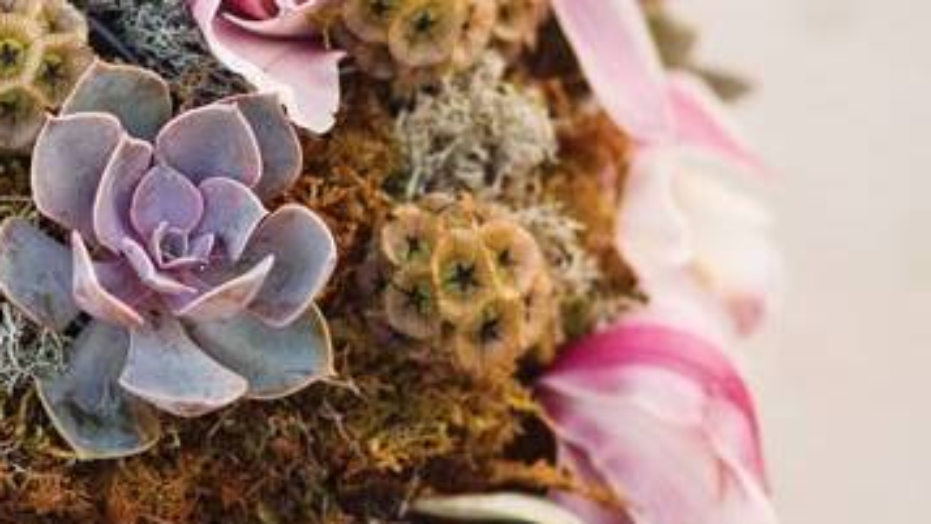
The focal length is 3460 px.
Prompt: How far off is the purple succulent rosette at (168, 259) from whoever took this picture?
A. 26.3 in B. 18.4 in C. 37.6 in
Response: A

